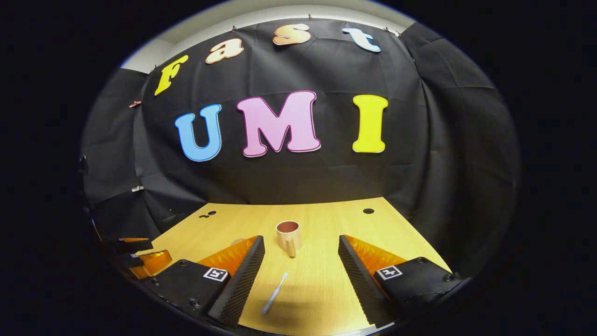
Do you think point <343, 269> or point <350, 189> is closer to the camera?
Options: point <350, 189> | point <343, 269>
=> point <343, 269>
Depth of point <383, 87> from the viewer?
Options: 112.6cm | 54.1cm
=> 54.1cm
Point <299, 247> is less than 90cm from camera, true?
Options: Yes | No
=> Yes
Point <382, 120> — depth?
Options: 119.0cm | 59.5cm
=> 59.5cm
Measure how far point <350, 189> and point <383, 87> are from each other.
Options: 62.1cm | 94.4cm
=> 62.1cm
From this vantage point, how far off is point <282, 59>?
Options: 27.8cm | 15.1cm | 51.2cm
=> 51.2cm
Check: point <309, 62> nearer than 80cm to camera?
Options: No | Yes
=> Yes
